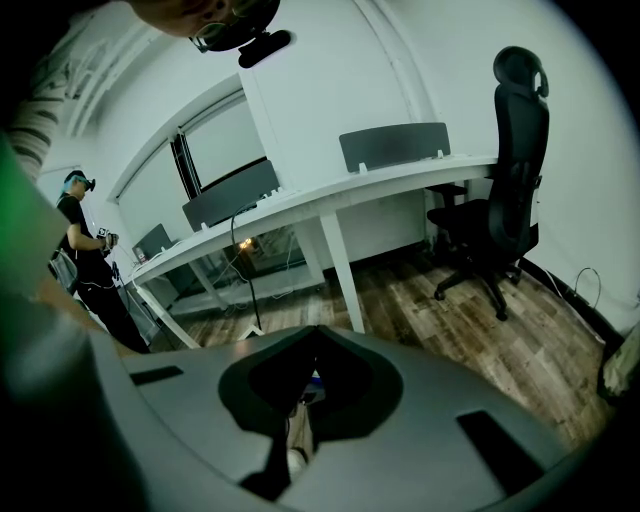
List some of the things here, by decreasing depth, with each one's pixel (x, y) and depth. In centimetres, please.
- gray desk divider: [219, 202]; 90.2 cm
- gray desk divider: [378, 147]; 77.4 cm

